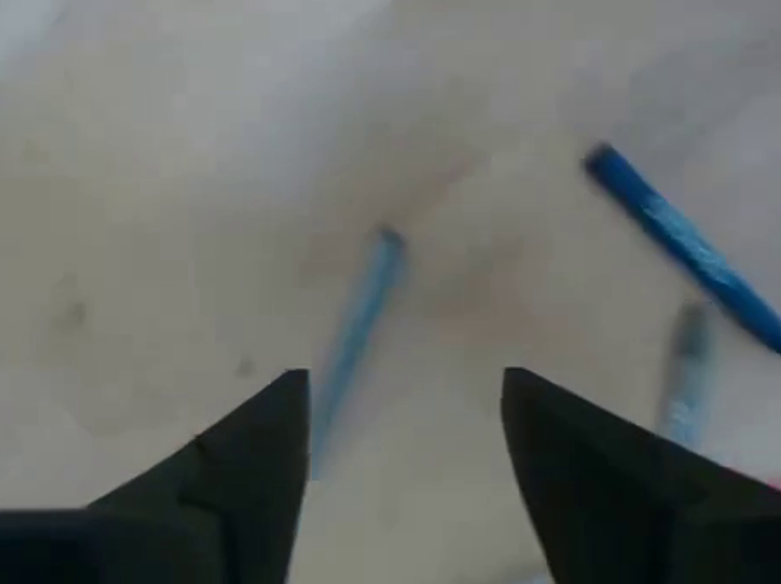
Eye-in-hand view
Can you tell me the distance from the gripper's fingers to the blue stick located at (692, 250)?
0.097m

